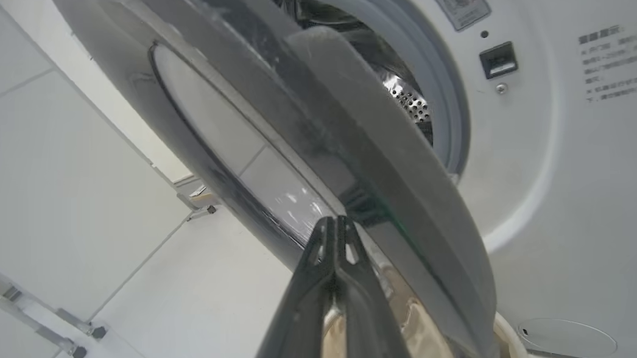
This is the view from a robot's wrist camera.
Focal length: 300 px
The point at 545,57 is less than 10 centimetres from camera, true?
No
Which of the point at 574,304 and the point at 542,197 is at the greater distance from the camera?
point at 574,304
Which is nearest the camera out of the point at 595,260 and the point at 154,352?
point at 595,260
